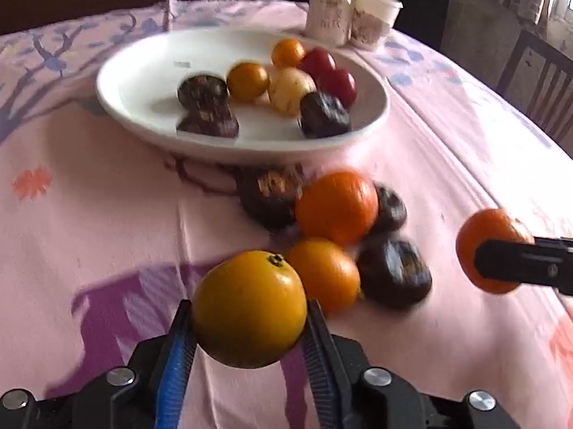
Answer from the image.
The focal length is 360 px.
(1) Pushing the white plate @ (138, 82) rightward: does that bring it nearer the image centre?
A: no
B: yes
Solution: B
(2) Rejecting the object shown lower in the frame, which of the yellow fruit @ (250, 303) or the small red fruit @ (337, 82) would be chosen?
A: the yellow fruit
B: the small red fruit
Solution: B
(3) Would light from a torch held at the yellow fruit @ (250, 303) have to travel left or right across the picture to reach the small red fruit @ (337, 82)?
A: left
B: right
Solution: B
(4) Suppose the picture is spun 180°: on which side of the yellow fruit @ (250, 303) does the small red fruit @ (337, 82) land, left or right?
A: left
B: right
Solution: A
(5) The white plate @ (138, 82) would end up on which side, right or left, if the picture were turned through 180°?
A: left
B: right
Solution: B
